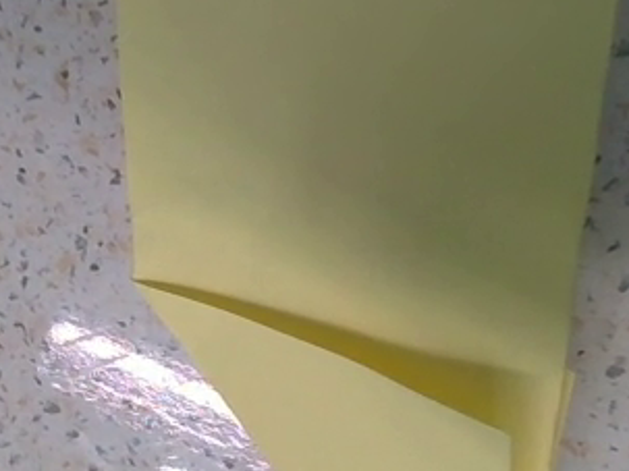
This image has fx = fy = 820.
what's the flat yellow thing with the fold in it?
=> a folded piece of paper
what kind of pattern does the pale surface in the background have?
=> small dark and tan speckles
I want to know how far the paper located at <368, 73> is from the camera. Report lengths in mm.
=> Approx. 162 mm
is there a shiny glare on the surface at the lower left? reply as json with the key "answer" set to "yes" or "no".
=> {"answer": "yes"}
